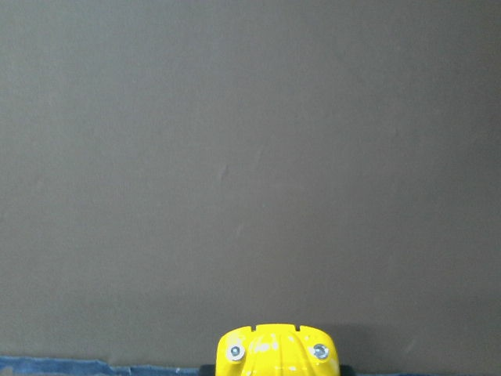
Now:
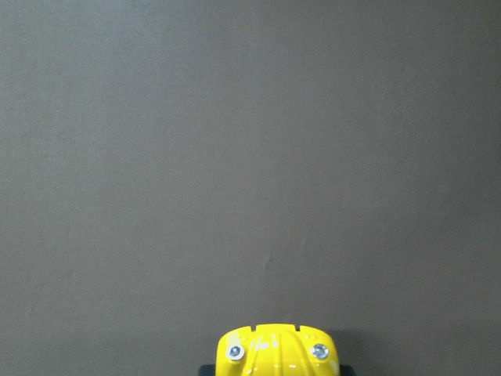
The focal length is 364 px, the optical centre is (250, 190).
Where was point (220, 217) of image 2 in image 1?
[178, 131]
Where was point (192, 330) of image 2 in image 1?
[151, 237]
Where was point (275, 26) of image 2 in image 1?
out of view
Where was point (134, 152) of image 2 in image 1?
[95, 65]
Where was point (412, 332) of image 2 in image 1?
[359, 242]
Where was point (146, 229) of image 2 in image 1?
[108, 141]
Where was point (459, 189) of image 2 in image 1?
[414, 107]
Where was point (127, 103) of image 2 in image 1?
[87, 15]
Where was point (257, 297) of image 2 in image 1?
[213, 207]
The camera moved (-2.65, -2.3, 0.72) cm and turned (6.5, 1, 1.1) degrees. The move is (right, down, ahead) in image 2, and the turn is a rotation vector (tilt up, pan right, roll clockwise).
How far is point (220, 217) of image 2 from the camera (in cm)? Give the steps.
In image 1: (178, 131)
Lens distortion: small
With the camera's turn undone = (178, 131) rotated by (-6.5, -1, -1.1) degrees = (172, 174)
Parallax in x = 172 - 220 = -48 px
Pixels from centre = 172 - 250 = -78 px
Depth = (focal length · move right - pixels from centre · move ahead) / parallax = (364 · (-2.65) - (-78) · 0.72) / (-48) = (-964.6 - (-56.16)) / (-48) = -908.44 / (-48) = 18.9 cm
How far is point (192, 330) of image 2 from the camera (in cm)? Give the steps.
In image 1: (151, 237)
Lens distortion: small
With the camera's turn undone = (151, 237) rotated by (-6.5, -1, -1.1) degrees = (143, 282)
Parallax in x = 143 - 192 = -49 px
Pixels from centre = 143 - 250 = -107 px
Depth = (focal length · move right - pixels from centre · move ahead) / parallax = (364 · (-2.65) - (-107) · 0.72) / (-49) = (-964.6 - (-77.04)) / (-49) = -887.56 / (-49) = 18.1 cm
